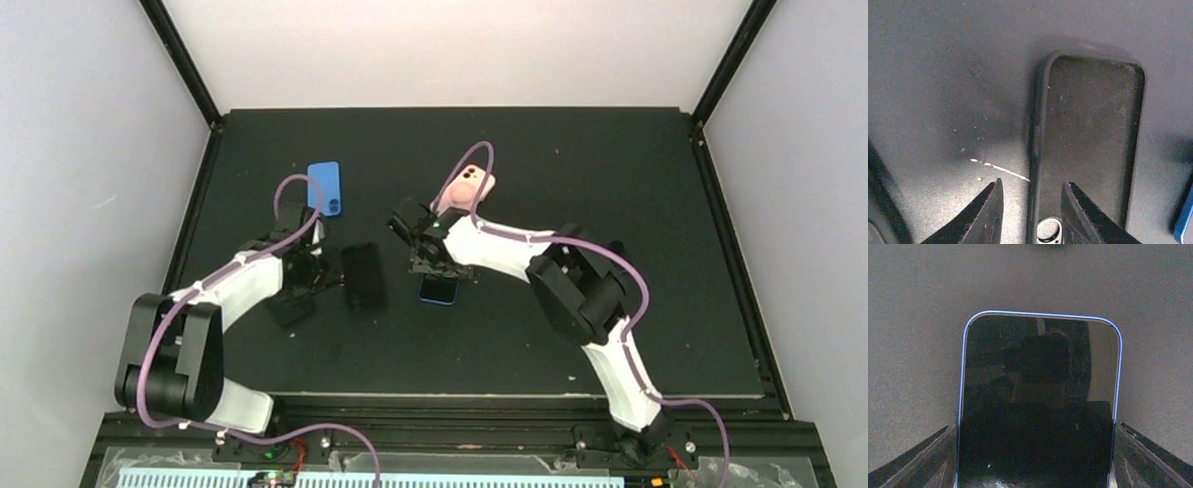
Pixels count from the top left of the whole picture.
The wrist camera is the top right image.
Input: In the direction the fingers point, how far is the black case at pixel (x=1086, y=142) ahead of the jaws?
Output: 4.7 cm.
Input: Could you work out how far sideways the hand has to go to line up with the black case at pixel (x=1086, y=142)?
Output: Right: 3.7 cm.
